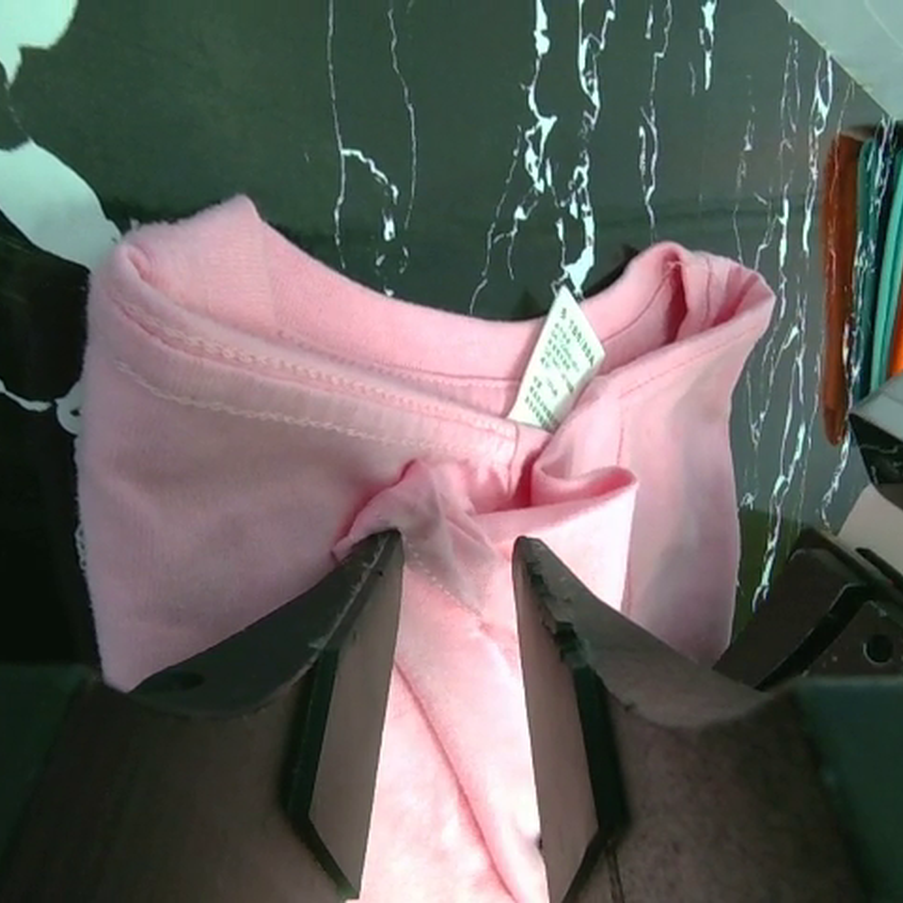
Prompt: If the robot picked up the light pink t-shirt at (279, 412) and set it down at the white label, would the object move farther from the camera or closer to the camera?
Response: Farther.

Prompt: Which side of the white label is the light pink t-shirt at (279, 412) on in the image, left or right?
Response: Left.

